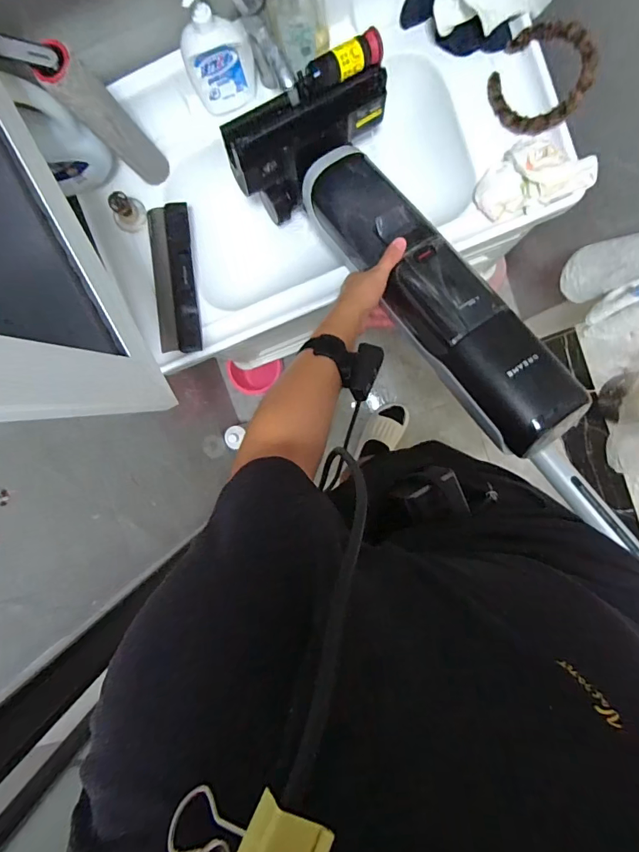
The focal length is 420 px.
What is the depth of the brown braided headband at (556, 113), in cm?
66.5
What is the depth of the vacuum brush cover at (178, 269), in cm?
77.7
